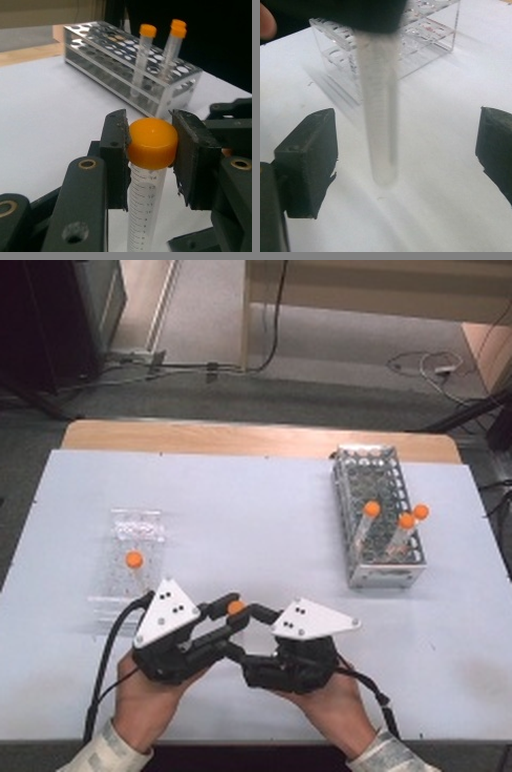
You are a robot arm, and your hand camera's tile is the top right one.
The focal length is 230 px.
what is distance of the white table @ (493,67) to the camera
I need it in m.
0.280 meters.
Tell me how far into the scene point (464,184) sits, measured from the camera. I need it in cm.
18.5 centimeters.
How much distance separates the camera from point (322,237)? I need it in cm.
17.1 centimeters.
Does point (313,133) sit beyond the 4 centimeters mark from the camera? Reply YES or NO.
YES.
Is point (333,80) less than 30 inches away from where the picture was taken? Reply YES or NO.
YES.
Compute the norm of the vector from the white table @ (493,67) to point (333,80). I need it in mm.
203 millimeters.
